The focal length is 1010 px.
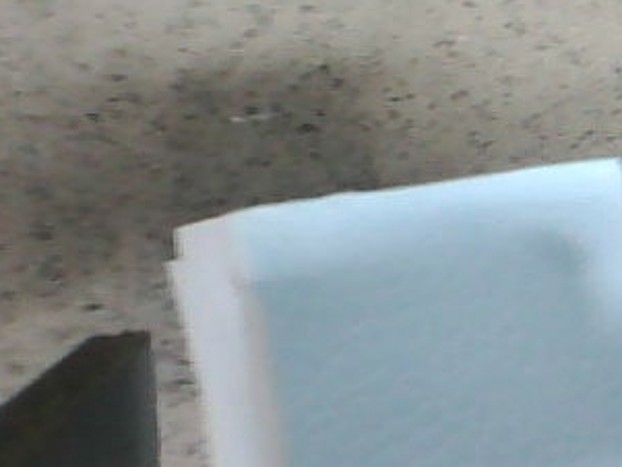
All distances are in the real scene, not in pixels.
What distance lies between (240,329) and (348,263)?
17 mm

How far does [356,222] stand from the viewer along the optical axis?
0.137 m

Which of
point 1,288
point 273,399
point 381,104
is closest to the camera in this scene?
point 273,399

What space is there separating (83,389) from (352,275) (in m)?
0.044

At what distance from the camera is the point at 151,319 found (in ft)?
0.819

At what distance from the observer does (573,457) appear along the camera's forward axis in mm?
144

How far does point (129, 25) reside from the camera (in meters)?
0.251

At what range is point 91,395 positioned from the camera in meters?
0.103

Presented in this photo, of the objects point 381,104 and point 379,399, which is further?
point 381,104

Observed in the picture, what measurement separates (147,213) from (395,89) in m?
0.072

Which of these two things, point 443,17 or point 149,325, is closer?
point 149,325

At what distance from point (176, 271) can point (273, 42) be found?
6.3 centimetres

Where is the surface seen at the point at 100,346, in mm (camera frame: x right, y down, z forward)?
(-23, 12, 115)

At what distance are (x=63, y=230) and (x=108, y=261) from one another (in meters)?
0.013

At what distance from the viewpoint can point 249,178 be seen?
10.08 inches

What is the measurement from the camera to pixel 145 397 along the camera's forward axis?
0.383 ft

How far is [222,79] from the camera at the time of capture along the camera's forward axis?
0.838ft

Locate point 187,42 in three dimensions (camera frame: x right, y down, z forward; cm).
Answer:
(-3.1, -4.8, 25.4)

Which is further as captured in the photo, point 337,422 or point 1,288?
point 1,288

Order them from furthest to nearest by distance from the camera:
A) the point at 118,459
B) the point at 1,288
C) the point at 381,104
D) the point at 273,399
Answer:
the point at 381,104 → the point at 1,288 → the point at 273,399 → the point at 118,459

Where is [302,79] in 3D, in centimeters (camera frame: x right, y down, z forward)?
(-0.2, -4.0, 26.1)

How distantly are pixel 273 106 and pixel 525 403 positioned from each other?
0.443 ft

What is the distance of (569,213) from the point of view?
0.145 m
